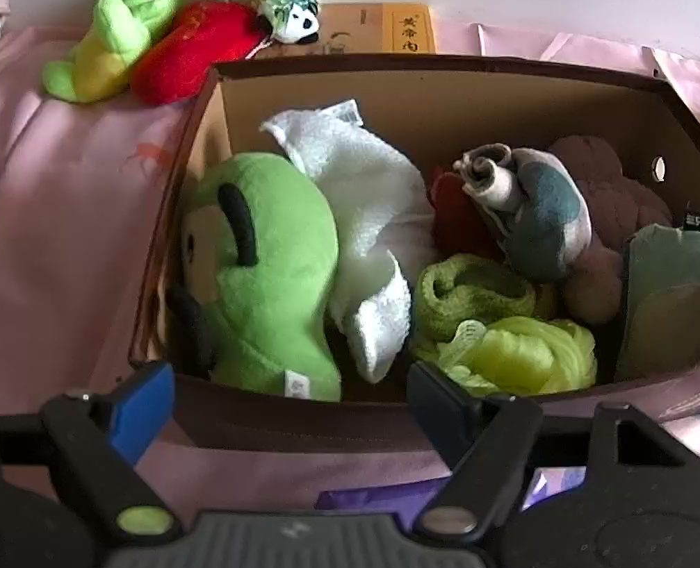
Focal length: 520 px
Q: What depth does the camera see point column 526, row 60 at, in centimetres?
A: 29.7cm
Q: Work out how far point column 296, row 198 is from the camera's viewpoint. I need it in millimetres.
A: 228mm
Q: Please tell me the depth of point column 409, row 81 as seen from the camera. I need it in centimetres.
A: 30.2cm
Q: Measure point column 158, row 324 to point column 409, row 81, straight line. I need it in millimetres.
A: 210mm
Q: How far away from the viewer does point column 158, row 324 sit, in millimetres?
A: 199mm
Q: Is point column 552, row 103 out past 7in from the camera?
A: yes
